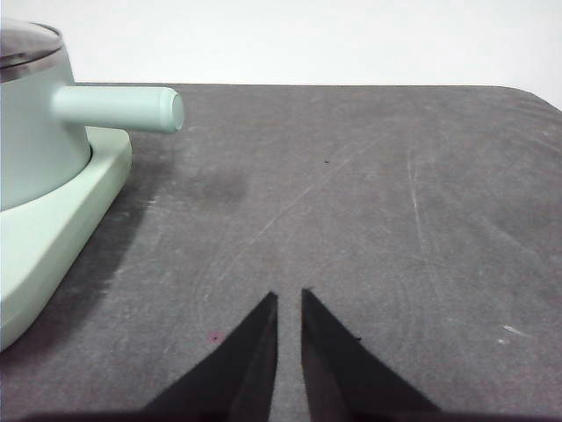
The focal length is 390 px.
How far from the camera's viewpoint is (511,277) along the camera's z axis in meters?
0.30

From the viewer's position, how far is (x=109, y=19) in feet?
2.08

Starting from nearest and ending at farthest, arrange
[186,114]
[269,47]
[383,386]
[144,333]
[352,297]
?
1. [383,386]
2. [144,333]
3. [352,297]
4. [186,114]
5. [269,47]

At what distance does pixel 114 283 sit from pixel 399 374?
0.659 ft

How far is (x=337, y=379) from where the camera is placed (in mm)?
75

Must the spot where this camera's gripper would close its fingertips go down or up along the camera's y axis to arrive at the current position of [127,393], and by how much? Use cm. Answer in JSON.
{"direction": "down", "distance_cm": 7.0}

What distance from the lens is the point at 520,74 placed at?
706 millimetres

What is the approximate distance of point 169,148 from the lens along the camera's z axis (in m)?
0.47

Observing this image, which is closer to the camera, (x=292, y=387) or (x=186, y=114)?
(x=292, y=387)

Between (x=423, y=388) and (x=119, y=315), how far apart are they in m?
0.19

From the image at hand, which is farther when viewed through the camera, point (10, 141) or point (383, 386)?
point (10, 141)

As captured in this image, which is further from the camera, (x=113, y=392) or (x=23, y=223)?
(x=23, y=223)

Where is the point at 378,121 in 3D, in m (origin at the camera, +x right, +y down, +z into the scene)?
(0.128, -0.124, 0.561)

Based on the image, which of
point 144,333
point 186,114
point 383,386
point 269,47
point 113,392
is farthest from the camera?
point 269,47

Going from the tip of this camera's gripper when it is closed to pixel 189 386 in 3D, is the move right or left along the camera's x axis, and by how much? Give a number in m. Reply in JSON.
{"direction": "left", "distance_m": 0.019}

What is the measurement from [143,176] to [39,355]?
216 millimetres

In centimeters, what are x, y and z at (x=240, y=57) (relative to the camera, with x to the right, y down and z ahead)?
(-8.1, -25.7, 67.1)

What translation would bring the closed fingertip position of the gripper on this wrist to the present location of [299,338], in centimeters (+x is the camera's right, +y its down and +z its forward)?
(0.6, 5.2, 12.6)

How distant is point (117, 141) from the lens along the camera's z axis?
13.84 inches

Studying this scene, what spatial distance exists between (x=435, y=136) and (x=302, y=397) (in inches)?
16.13

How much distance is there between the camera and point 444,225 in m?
0.35

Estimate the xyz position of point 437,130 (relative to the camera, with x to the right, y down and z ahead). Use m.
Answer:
(0.204, -0.108, 0.541)

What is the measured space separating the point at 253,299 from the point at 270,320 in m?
0.18

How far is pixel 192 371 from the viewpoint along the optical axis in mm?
78

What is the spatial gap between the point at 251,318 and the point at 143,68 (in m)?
0.67

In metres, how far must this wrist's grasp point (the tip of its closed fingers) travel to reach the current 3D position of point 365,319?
0.15

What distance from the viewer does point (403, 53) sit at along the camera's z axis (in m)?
0.68
